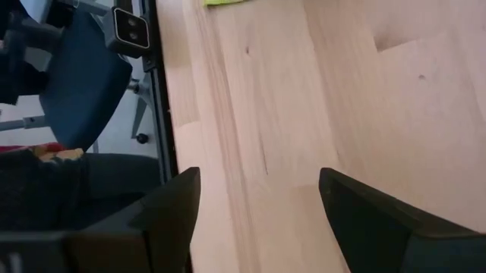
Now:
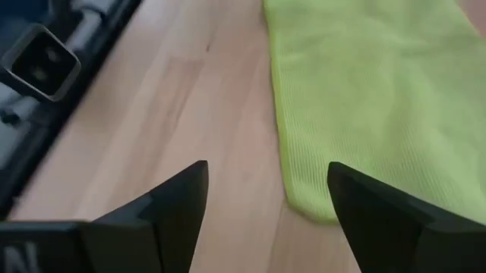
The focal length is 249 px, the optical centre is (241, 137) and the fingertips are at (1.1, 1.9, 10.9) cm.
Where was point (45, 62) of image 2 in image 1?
[131, 28]
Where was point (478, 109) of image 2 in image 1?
out of view
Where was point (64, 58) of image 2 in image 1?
[137, 21]
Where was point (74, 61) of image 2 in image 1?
[144, 22]
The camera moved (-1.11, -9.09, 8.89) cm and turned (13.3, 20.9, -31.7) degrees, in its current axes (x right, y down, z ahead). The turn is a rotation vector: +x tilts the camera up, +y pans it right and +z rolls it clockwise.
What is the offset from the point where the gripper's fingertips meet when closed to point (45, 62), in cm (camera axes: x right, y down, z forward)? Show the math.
Same point in image 1: (131, 28)
Lens distortion: small
Without the rotation = (131, 28) rotated by (-13.3, -20.9, 31.7) degrees = (95, 6)
Parallax in y = 6 - 62 = -56 px
Pixels from centre = 6 - 137 = -131 px
Depth = (focal length × move down - pixels from centre × move ahead) / parallax = (249 × (-9.09) - (-131) × 8.89) / (-56) = (-2263.41 - (-1164.59)) / (-56) = -1098.82 / (-56) = 19.6 cm
Right of the camera ≈ -15.6 cm
Down from the camera ≈ -6.0 cm
From the fingertips = (right, down, depth) - fingertips = (-15.6, -6.0, 19.6) - (1.1, 1.9, 10.9) = (-16.7, -7.9, 8.7) cm
Would closing now pinch that exact spot? no
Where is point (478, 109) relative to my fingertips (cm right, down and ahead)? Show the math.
Same point in image 1: out of view, so can't triangulate
Depth ≈ 19.1 cm
Right of the camera ≈ 18.5 cm
Down from the camera ≈ -2.2 cm
From the fingertips = (right, down, depth) - fingertips = (18.5, -2.2, 19.1) - (1.1, 1.9, 10.9) = (17.4, -4.1, 8.2) cm
Would closing now pinch that exact spot? no
